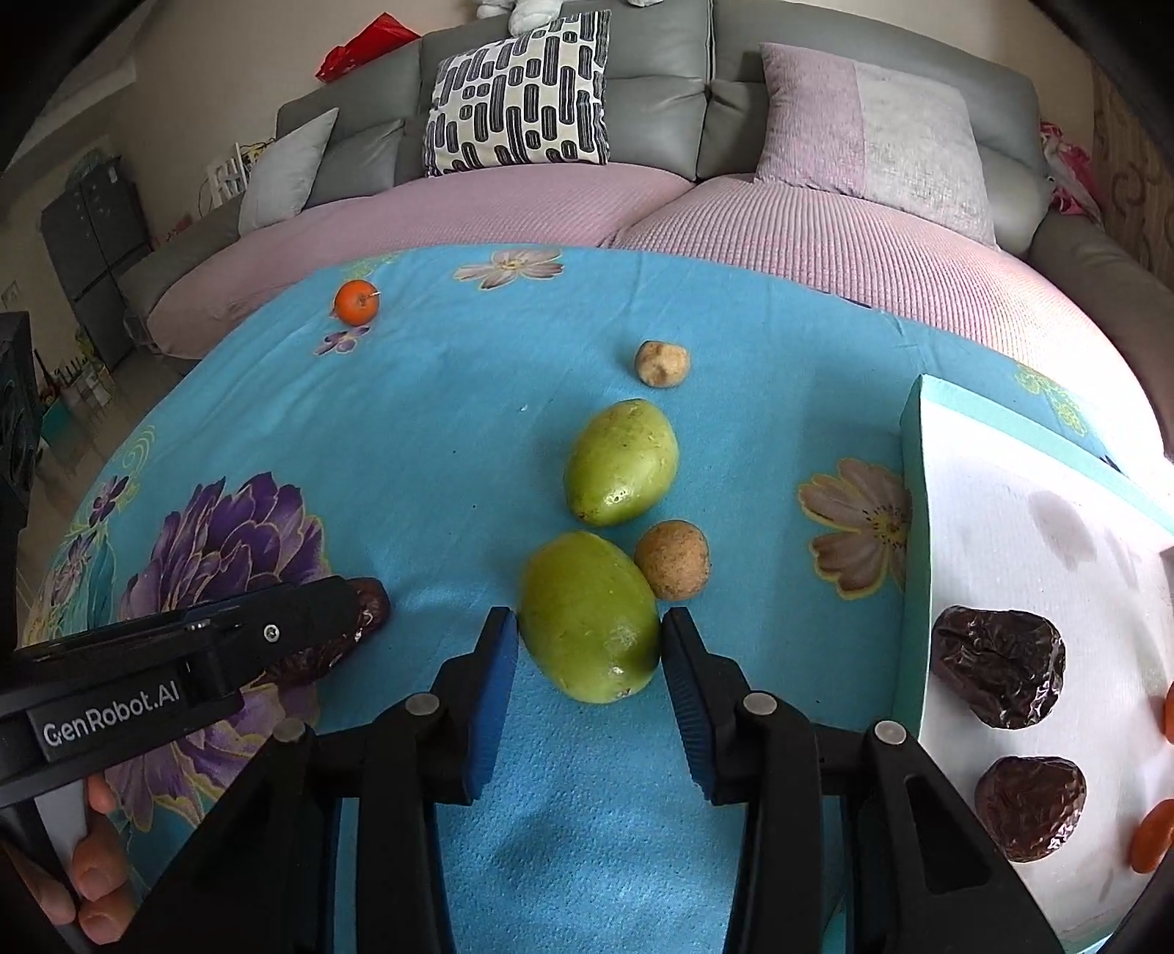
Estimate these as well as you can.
- Who is nearer to the camera, the orange or the teal tray?
- The teal tray is nearer.
- For a two-finger grasp, how wide is the small beige fruit seen at (661, 362)?
- Around 27mm across.
- When you look at this picture and think about how far things are from the camera, which would you say is nearer, the round brown fruit seen at (672, 560) or the small beige fruit seen at (661, 362)?
- Should be the round brown fruit.
- what is distance between the small beige fruit seen at (661, 362) and the orange seen at (356, 301)
- Looks like 233mm.
